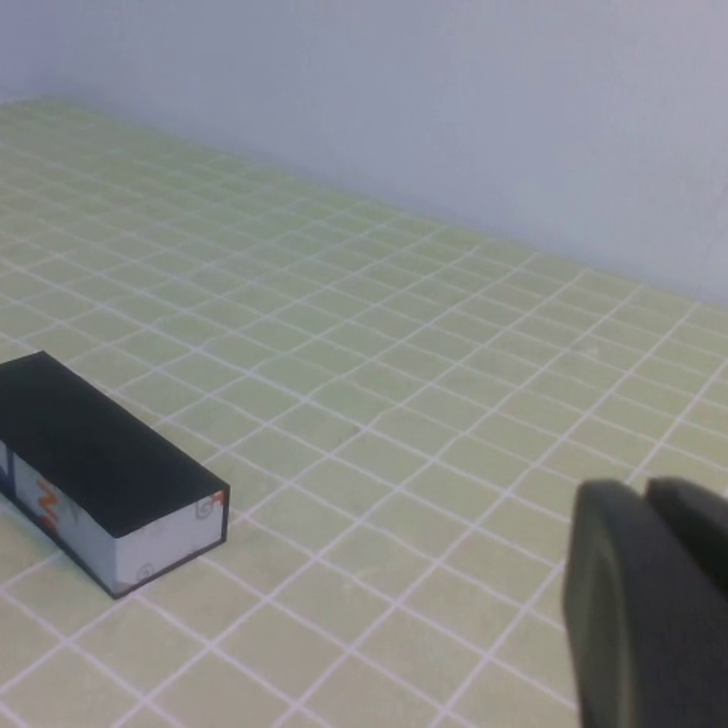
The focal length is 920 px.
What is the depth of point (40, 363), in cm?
53.0
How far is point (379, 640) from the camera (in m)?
0.424
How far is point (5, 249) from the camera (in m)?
0.755
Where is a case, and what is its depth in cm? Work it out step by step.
Position in the image: (84, 463)
Opposite edges: (30, 517), (128, 412)
Span in the image = √((128 - 30)² + (517 - 412)²) = 144 px
Actual span ≈ 7.3 cm
Distance from the camera = focal length · actual span / span in the image = 920 · 7.3 / 144 = 46.6 cm
